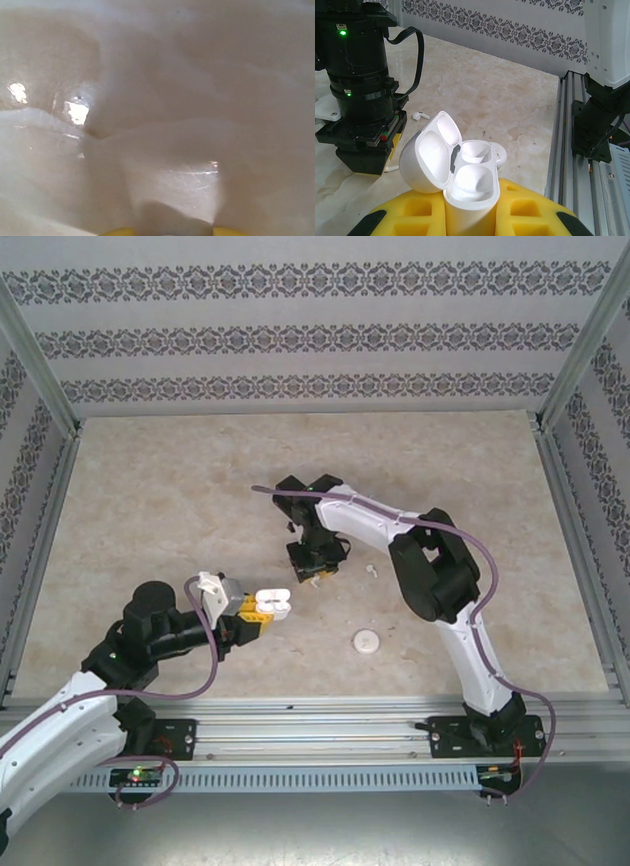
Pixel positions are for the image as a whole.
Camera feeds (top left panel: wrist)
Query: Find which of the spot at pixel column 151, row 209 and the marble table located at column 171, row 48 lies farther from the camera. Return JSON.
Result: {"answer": "spot at pixel column 151, row 209"}
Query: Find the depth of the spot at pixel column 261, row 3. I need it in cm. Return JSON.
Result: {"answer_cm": 5.9}
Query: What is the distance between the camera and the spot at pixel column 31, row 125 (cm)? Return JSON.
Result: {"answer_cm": 7.9}
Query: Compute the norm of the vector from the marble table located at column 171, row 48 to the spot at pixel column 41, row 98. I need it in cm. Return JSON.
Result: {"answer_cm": 3.3}
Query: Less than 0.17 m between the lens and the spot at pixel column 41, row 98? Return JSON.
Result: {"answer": true}
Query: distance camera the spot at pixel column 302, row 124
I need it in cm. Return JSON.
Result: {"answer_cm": 7.0}
